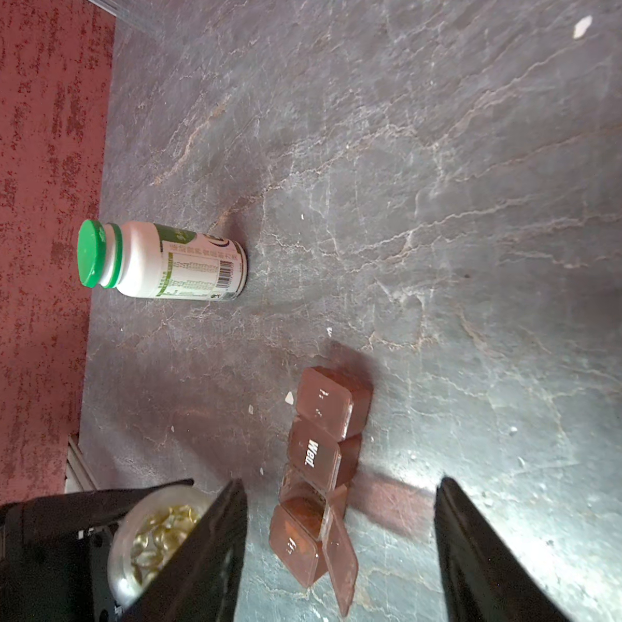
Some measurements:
Is the gripper's horizontal pixel coordinate smaller or larger than the lid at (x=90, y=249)'s, when x is measured from the left edge of the camera image? Larger.
Where would the lid land, bottom or top, once the image is given a quarter-turn clockwise? Top.
Assuming x increases rightward, does the white bottle at (x=150, y=260) have a larger x-coordinate than the image's centre pixel? No.
